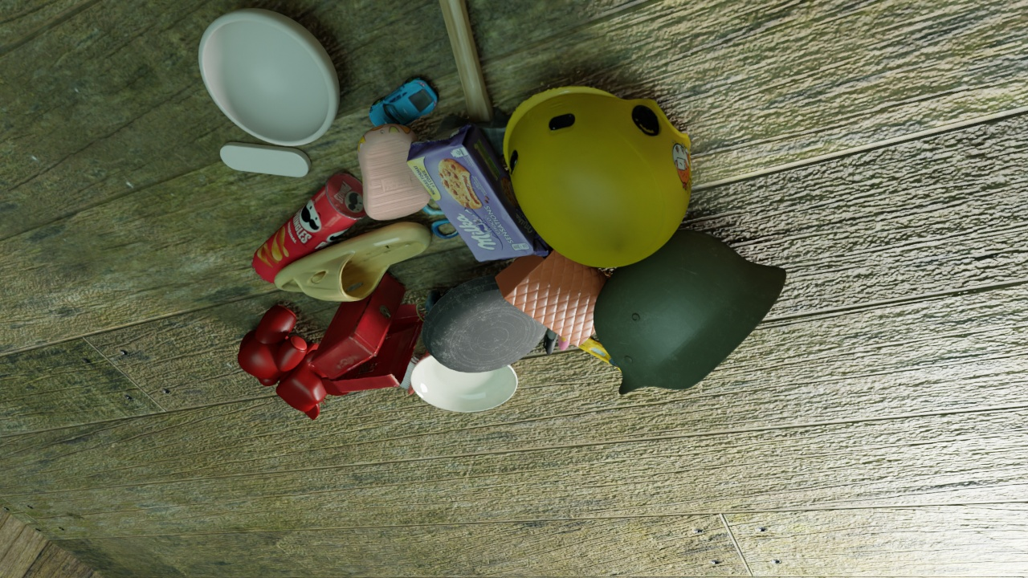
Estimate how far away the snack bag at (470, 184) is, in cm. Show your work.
Opposite edges: (462, 127), (542, 256)
True size across the view ≈ 19.1 cm
Size in the image = √((542 - 462)² + (256 - 127)²) = 152 px
Focal length ≈ 740 px
Depth = focal length · true size / size in the image = 740 · 19.1 / 152 = 93.0 cm
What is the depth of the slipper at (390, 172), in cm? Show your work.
Opposite edges: (378, 126), (401, 218)
True size across the view ≈ 12.5 cm
Size in the image = √((401 - 378)² + (218 - 126)²) = 95 px
Depth = focal length · true size / size in the image = 740 · 12.5 / 95 = 97.4 cm
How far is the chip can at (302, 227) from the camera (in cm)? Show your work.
Opposite edges: (261, 278), (360, 181)
True size across the view ≈ 20.7 cm
Size in the image = √((360 - 261)² + (278 - 181)²) = 139 px
Depth = focal length · true size / size in the image = 740 · 20.7 / 139 = 110.2 cm
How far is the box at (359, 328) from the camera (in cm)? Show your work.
Opposite edges: (316, 374), (415, 306)
True size across the view ≈ 19.0 cm
Size in the image = √((415 - 316)² + (374 - 306)²) = 120 px
Depth = focal length · true size / size in the image = 740 · 19.0 / 120 = 117.2 cm
